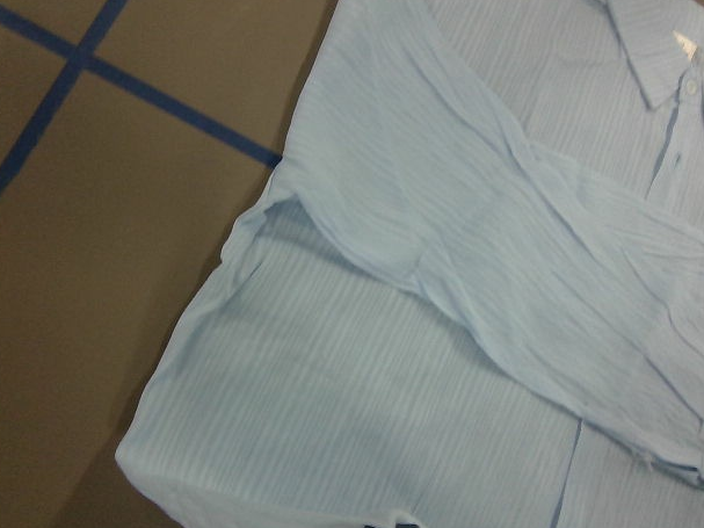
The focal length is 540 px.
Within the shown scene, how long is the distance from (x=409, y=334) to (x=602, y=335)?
14.8cm

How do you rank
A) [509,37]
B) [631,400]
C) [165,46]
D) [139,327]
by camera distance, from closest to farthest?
[139,327] → [165,46] → [631,400] → [509,37]

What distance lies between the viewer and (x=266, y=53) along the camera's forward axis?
0.36 meters

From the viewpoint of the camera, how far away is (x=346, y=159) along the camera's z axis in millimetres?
359

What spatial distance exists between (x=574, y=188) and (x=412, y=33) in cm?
16.7

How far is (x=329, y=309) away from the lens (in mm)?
337

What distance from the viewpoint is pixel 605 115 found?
427 mm

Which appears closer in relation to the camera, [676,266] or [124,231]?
[124,231]

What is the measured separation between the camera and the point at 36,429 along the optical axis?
0.28 metres

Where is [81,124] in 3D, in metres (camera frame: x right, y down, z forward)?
(-0.158, -0.081, 0.316)

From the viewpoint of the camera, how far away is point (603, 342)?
0.39m

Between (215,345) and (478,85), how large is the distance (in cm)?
26.4

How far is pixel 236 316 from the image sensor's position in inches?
12.60

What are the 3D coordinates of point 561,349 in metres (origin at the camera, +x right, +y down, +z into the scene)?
(0.146, 0.060, 0.375)

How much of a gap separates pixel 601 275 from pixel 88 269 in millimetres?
344

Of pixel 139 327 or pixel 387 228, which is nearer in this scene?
pixel 139 327

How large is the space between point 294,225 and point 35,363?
0.16 metres

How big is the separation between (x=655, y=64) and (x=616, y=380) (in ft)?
0.88

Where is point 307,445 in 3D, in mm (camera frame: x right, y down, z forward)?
(-26, 106, 317)

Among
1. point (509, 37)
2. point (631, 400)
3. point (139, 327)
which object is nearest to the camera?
point (139, 327)

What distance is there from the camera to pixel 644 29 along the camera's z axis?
17.91 inches

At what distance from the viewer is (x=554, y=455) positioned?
360 mm

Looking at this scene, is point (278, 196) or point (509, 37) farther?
point (509, 37)
